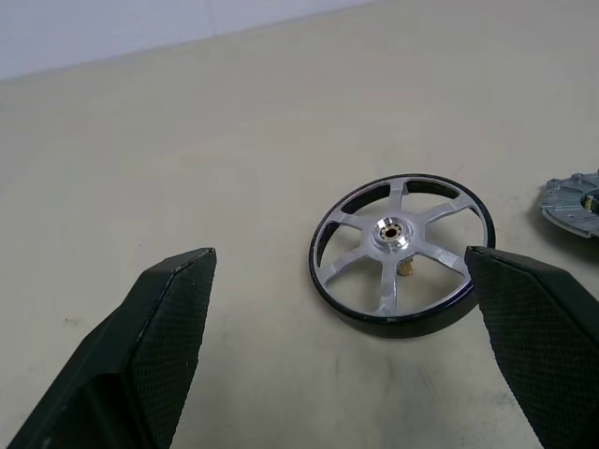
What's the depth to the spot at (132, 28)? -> It's roughly 49.5 cm from the lens.
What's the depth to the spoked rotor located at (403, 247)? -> It's roughly 15.8 cm from the lens.
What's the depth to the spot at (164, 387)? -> It's roughly 6.7 cm from the lens.
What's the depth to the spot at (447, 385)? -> It's roughly 13.8 cm from the lens.
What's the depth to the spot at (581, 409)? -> It's roughly 6.1 cm from the lens.
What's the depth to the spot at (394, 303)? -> It's roughly 15.1 cm from the lens.
